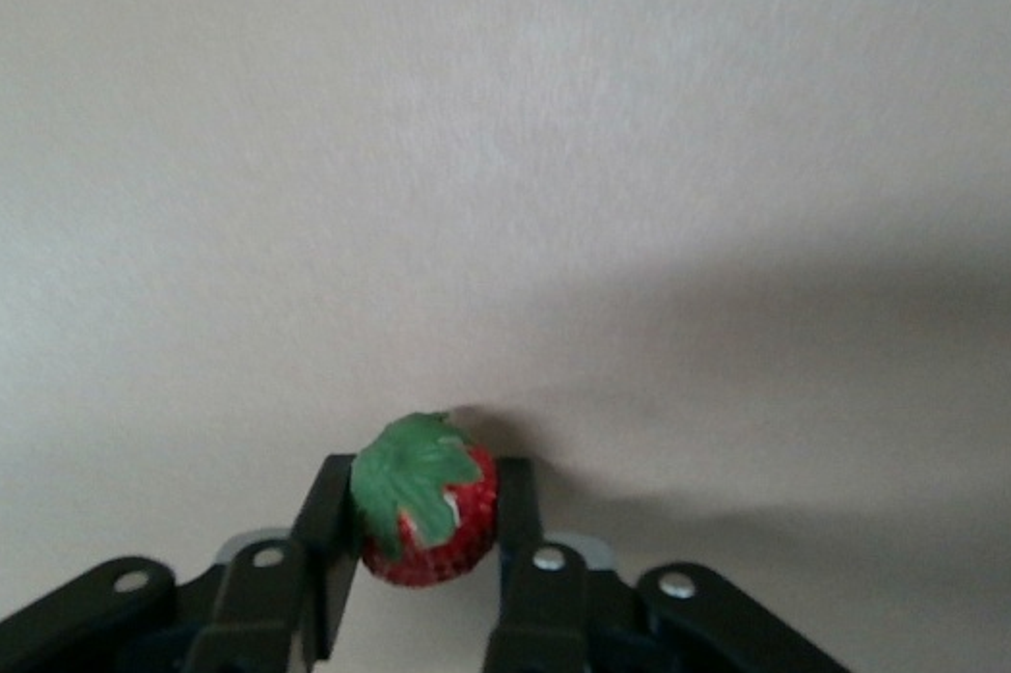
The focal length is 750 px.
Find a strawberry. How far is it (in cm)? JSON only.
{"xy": [429, 508], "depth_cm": 13.2}
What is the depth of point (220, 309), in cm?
18.8
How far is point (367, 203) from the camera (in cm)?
17.2
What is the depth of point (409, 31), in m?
0.166
